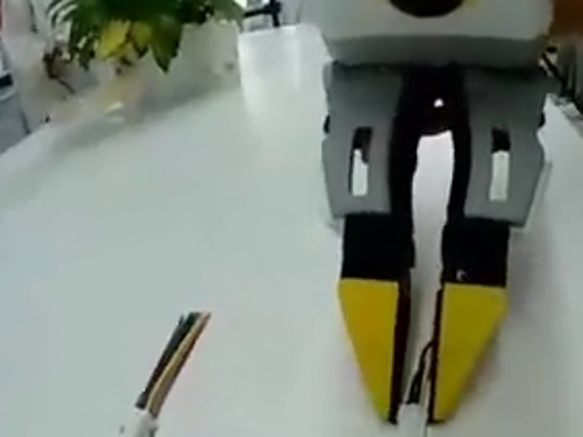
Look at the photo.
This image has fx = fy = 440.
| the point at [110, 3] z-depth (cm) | 59.1 |
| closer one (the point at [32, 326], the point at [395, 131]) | point at [395, 131] |
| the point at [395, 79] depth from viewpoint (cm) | 15.4 |
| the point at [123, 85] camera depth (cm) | 67.9 |
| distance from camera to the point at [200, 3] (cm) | 65.9 |
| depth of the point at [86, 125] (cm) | 82.3 |
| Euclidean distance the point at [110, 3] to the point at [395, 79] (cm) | 62.6 |
